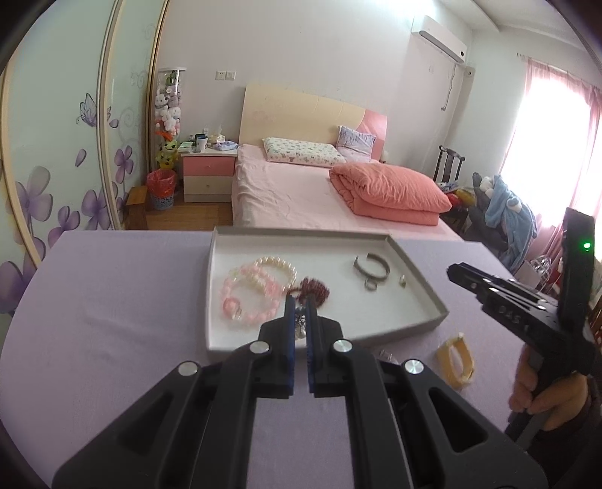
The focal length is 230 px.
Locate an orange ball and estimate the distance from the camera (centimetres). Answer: No orange ball in view, so I can't say.
